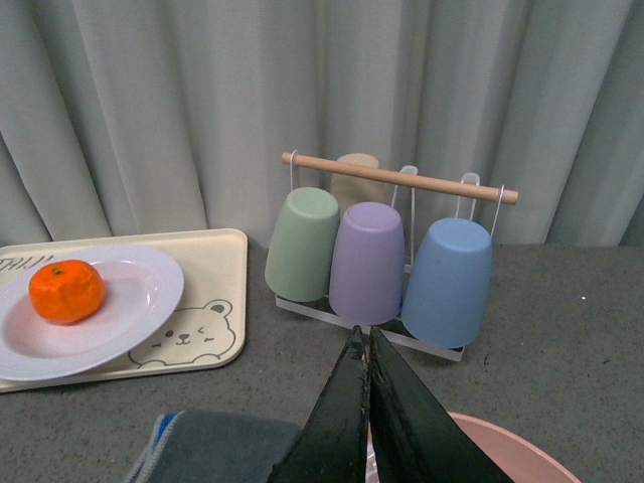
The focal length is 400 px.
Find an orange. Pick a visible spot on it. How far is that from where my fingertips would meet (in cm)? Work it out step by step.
Where the fingertips would meet: at (353, 336), depth: about 10.0 cm
Orange: at (67, 287), depth: about 44.4 cm
Forward = object depth - fingertip depth = 44.4 - 10.0 = 34.4 cm
Right of the fingertips: about -29.2 cm
Down from the fingertips: about 2.3 cm
Distance = sqrt(forward^2 + right^2 + down^2) = sqrt(34.4^2 + (-29.2)^2 + 2.3^2) = 45.2 cm
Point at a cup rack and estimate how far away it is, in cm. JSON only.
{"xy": [318, 309], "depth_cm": 48.4}
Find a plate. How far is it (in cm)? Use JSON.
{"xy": [142, 276], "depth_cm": 52.8}
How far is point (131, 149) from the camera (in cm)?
52.4
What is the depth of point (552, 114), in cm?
53.2
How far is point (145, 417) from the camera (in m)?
0.377
